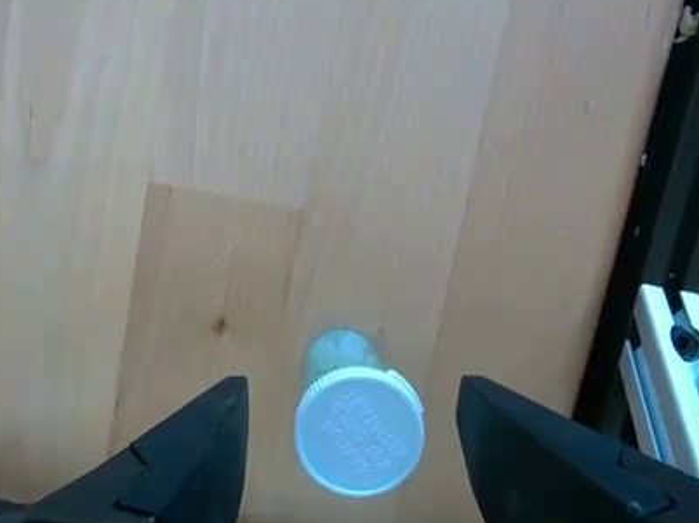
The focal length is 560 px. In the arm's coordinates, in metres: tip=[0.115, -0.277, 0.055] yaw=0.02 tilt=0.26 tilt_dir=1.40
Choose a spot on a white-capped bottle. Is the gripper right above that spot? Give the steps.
White-capped bottle: pixel (359, 430)
Where the gripper would land: (345, 394)
Error right in the image ≈ 0.003 m
Error up in the image ≈ -0.007 m
Image right, in the arm's axes = (cos(yaw), sin(yaw)) = (cos(0.02), sin(0.02)) = (1.000, 0.020)
Image up, in the arm's axes = (-sin(yaw), cos(yaw)) = (-0.020, 1.000)
Move = error right × image right + error up × image up = 0.003 × (1.000, 0.020) + (-0.007) × (-0.020, 1.000) = (0.003, -0.007) m
Goal = tip + move = (0.115, -0.277) + (0.003, -0.007) = (0.118, -0.284) m
Length of the move = √(0.003² + (-0.007)²) = 0.008 m
Lined up (within 0.02 m)? 0.008 < 0.02, so yes
